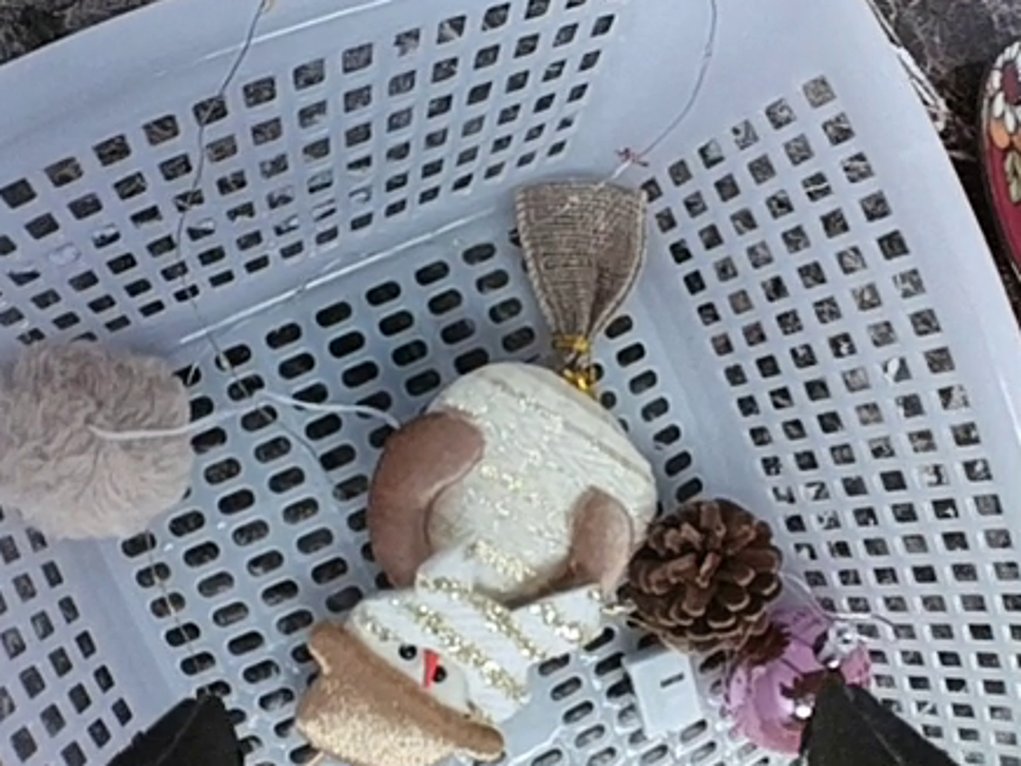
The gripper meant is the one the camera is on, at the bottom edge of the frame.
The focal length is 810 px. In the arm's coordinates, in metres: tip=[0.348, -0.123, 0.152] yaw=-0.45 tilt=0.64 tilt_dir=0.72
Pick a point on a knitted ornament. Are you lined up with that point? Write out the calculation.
Knitted ornament: pixel (481, 563)
Where the gripper would land if lowered straight down: (401, 596)
Offset right in the image ≈ 0.023 m
Offset up in the image ≈ 0.008 m
Image right, in the arm's axes = (cos(yaw), sin(yaw)) = (cos(-0.45), sin(-0.45)) = (0.900, -0.435)
Image up, in the arm's axes = (-sin(yaw), cos(yaw)) = (0.435, 0.900)
Move = offset right × image right + offset up × image up = 0.023 × (0.900, -0.435) + 0.008 × (0.435, 0.900) = (0.024, -0.003) m
Goal = tip + move = (0.348, -0.123) + (0.024, -0.003) = (0.372, -0.126) m
Length of the move = √(0.024² + (-0.003)²) = 0.024 m
Lined up (within 0.02 m)? 0.024 ≥ 0.02, so no
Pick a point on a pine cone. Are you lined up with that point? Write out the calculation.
Pine cone: pixel (706, 572)
Where the gripper would land if lowered straight down: (401, 596)
Offset right in the image ≈ 0.082 m
Offset up in the image ≈ 0.003 m
Image right, in the arm's axes = (cos(yaw), sin(yaw)) = (cos(-0.45), sin(-0.45)) = (0.900, -0.435)
Image up, in the arm's axes = (-sin(yaw), cos(yaw)) = (0.435, 0.900)
Move = offset right × image right + offset up × image up = 0.082 × (0.900, -0.435) + 0.003 × (0.435, 0.900) = (0.075, -0.033) m
Goal = tip + move = (0.348, -0.123) + (0.075, -0.033) = (0.423, -0.156) m
Length of the move = √(0.075² + (-0.033)²) = 0.082 m
Lined up (within 0.02 m)? 0.082 ≥ 0.02, so no
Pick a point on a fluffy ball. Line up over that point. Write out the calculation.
Fluffy ball: pixel (80, 439)
Where the gripper would land if lowered straight down: (401, 596)
Offset right in the image ≈ -0.077 m
Offset up in the image ≈ 0.040 m
Image right, in the arm's axes = (cos(yaw), sin(yaw)) = (cos(-0.45), sin(-0.45)) = (0.900, -0.435)
Image up, in the arm's axes = (-sin(yaw), cos(yaw)) = (0.435, 0.900)
Move = offset right × image right + offset up × image up = -0.077 × (0.900, -0.435) + 0.040 × (0.435, 0.900) = (-0.052, 0.069) m
Goal = tip + move = (0.348, -0.123) + (-0.052, 0.069) = (0.296, -0.054) m
Length of the move = √((-0.052)² + 0.069²) = 0.086 m
Lined up to begin with (within 0.02 m)? 0.086 ≥ 0.02, so no
